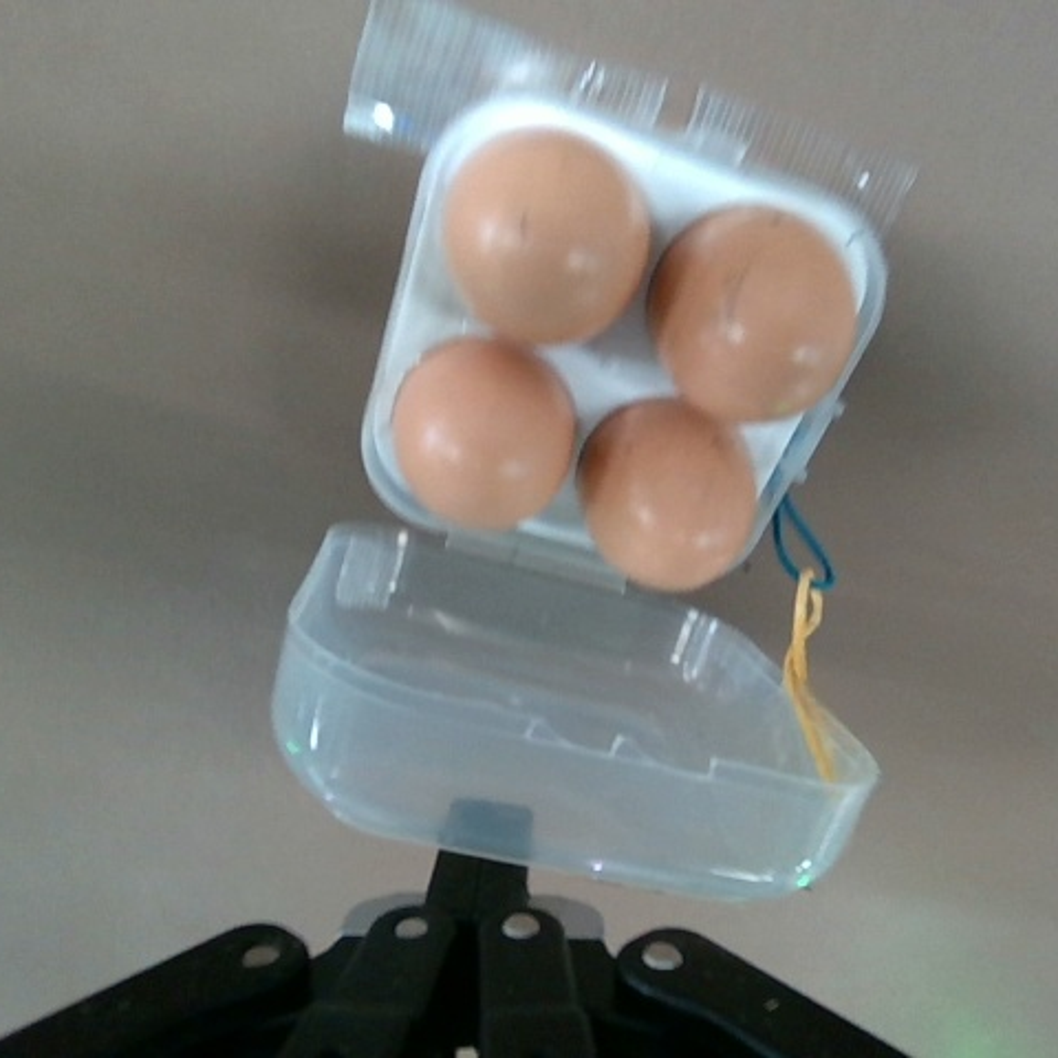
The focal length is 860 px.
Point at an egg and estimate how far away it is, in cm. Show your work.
Position in the image: (545, 225)
Edge pixels: (545, 131), (545, 342)
Size in the image = 342 − 131 = 211 px
Real size ≈ 3.9 cm
Depth = focal length × real size / size in the image = 860 × 3.9 / 211 = 15.9 cm
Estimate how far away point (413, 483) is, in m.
0.193
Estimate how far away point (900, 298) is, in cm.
21.7
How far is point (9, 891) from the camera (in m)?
0.344
